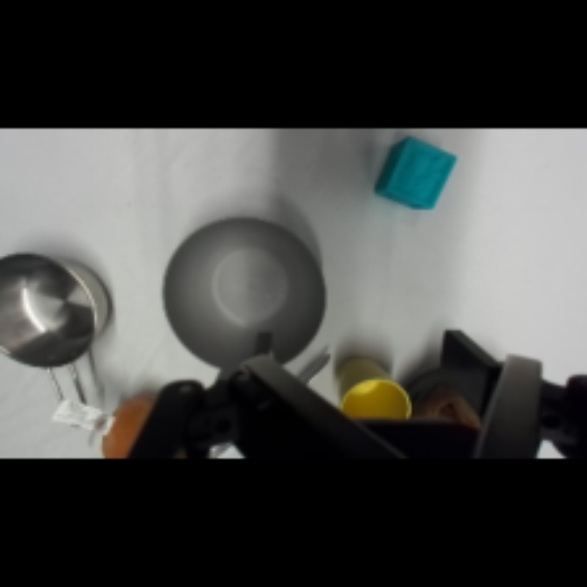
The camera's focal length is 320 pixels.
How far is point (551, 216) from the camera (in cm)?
38.6
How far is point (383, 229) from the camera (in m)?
0.384
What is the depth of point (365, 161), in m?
0.365
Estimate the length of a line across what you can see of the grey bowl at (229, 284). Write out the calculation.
Actual span ~ 17.3 cm
Edges: (166, 293), (326, 293)
Span in pixels = 326 - 166 = 160 px
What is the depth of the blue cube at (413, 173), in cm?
32.0
